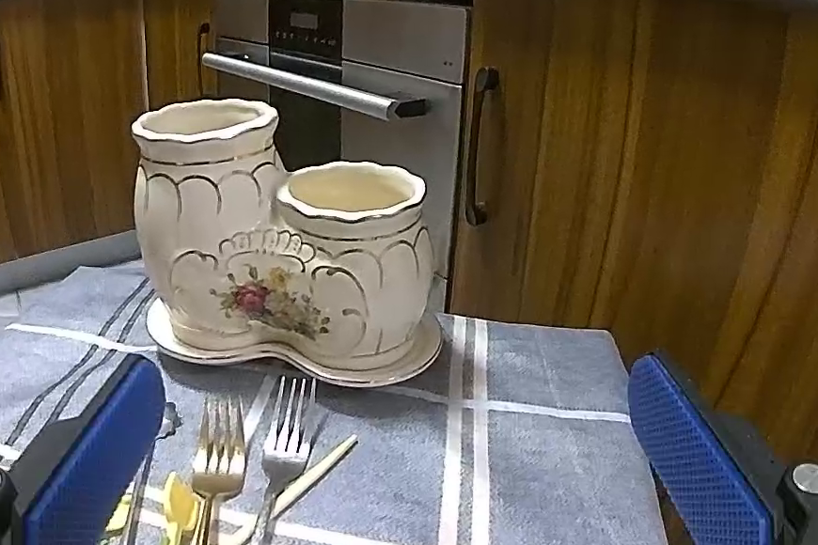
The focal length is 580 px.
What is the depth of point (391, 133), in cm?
63.6
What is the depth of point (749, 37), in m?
0.32
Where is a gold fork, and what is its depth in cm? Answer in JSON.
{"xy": [215, 469], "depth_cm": 26.2}
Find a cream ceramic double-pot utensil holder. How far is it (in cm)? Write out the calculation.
Location: (281, 253)
Endpoints: (140, 248), (430, 238)
Span in pixels = sqrt((430 - 140)**2 + (248 - 238)**2) = 290 px
Real span ~ 16.1 cm
Depth = focal length * real span / span in pixels = 580 * 16.1 / 290 = 32.2 cm
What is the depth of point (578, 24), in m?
0.43
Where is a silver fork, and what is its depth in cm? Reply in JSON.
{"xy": [272, 516], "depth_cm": 23.7}
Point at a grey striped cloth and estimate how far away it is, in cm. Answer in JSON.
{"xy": [549, 488], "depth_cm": 25.7}
